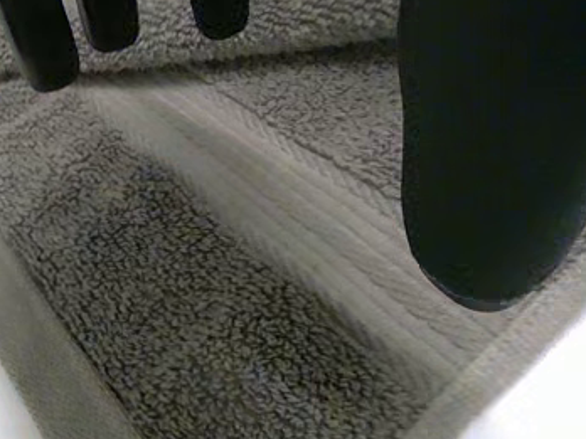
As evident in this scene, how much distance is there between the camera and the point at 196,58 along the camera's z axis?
0.776ft

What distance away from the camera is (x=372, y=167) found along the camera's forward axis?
0.201m

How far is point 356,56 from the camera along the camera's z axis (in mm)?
231

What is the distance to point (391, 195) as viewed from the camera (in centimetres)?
19.4
